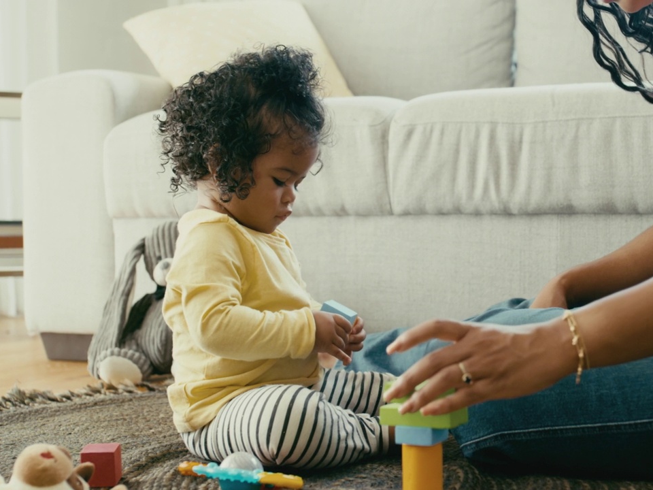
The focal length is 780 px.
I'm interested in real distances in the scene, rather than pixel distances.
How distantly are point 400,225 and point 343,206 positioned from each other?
4.9 inches

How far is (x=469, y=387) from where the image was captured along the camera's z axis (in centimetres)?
58

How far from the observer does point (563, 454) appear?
0.85m

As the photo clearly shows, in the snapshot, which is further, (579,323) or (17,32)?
(17,32)

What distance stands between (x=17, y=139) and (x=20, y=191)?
0.18 metres

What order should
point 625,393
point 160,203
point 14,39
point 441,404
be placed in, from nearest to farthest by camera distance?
point 441,404 → point 625,393 → point 160,203 → point 14,39

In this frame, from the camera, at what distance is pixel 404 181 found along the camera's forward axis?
4.95ft

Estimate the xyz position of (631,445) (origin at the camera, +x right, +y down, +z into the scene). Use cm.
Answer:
(33, 21, 82)

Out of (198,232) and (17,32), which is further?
(17,32)

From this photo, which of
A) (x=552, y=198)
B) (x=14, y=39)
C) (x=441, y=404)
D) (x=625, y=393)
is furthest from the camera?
(x=14, y=39)

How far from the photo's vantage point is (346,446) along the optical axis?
0.90 m

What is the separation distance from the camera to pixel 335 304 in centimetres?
99

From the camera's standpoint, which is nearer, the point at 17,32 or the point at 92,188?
the point at 92,188

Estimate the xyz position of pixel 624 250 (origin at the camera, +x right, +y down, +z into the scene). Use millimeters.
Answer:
(425, 8, 1097)

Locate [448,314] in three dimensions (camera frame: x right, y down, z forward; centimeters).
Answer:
(23, 13, 149)

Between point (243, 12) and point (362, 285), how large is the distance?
96cm

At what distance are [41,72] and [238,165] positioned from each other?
2135 mm

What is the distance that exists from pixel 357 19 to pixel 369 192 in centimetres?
95

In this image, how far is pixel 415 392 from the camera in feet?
1.98

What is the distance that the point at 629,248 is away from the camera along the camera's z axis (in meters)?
1.09

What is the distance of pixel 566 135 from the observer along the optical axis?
138cm

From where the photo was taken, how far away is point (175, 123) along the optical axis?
1.06 meters

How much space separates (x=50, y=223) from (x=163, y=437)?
2.93 ft
